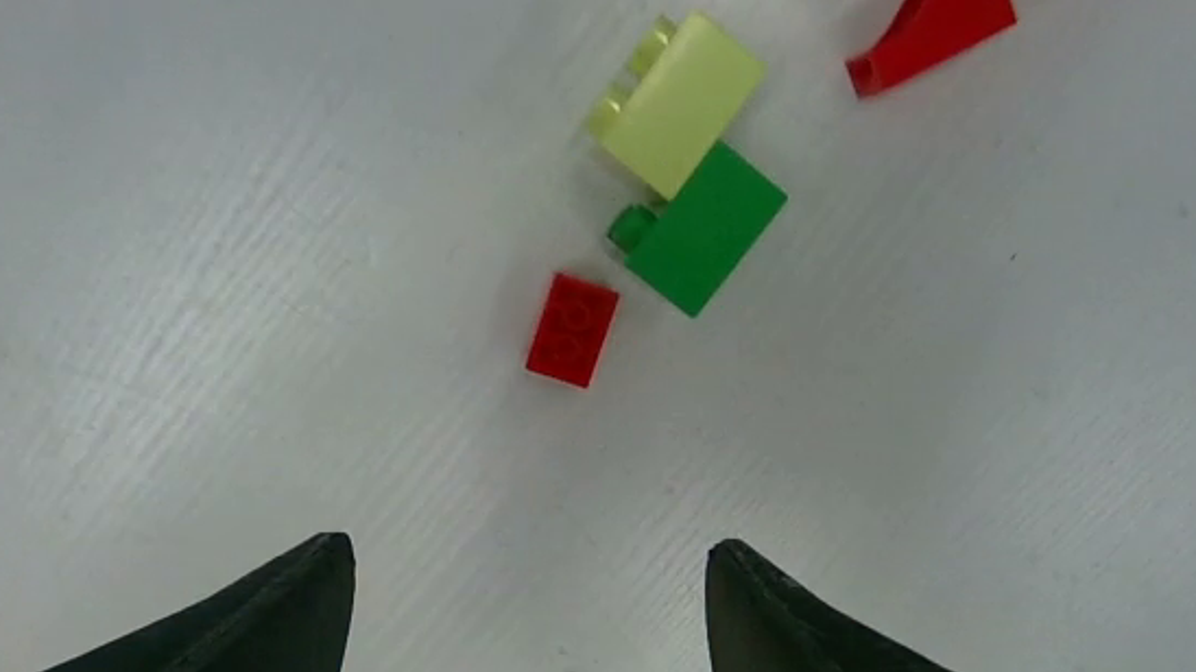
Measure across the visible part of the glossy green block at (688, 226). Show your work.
Physical size ≈ 3.1 cm
Edges: (647, 280), (743, 158)
Size in the image = √((743 − 647)² + (280 − 158)²) = 155 px
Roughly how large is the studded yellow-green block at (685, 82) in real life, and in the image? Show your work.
Physical size ≈ 3.1 cm
Edges: (622, 165), (723, 34)
Size in the image = √((723 − 622)² + (165 − 34)²) = 165 px
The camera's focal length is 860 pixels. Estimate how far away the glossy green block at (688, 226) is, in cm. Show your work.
Depth = focal length × physical size / size in the image = 860 × 3.1 / 155 = 17.2 cm
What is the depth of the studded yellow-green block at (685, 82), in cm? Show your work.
Depth = focal length × physical size / size in the image = 860 × 3.1 / 165 = 16.2 cm
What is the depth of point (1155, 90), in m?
0.201
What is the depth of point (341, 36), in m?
0.189
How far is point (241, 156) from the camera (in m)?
0.195
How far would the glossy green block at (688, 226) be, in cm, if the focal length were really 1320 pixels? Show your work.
Depth = focal length × physical size / size in the image = 1320 × 3.1 / 155 = 26.4 cm
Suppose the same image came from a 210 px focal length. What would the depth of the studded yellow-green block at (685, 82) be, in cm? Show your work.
Depth = focal length × physical size / size in the image = 210 × 3.1 / 165 = 3.9 cm
